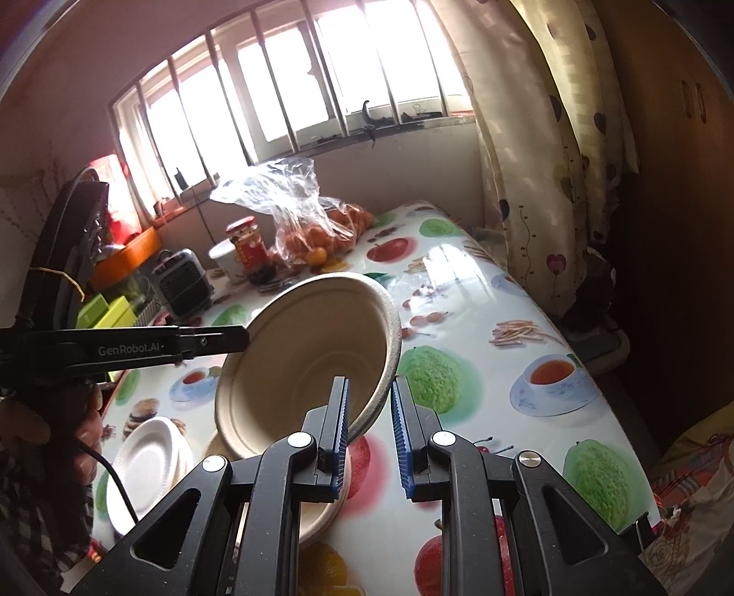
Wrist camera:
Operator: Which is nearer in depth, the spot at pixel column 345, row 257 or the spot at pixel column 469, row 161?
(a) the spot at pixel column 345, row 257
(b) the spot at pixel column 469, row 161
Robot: (a)
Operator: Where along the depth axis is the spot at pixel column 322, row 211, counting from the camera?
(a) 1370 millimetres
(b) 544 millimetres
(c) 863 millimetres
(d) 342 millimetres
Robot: (b)
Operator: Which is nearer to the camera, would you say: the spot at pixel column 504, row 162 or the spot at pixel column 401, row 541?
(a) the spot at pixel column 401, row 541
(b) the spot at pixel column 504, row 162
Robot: (a)
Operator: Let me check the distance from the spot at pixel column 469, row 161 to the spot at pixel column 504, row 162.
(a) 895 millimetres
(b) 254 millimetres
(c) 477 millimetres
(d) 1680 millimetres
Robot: (b)
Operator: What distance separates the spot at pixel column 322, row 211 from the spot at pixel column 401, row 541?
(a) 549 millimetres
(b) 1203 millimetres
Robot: (a)
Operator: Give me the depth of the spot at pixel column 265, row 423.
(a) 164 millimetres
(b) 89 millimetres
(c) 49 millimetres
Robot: (a)
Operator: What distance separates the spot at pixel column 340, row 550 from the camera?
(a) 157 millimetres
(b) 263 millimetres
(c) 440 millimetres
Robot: (a)
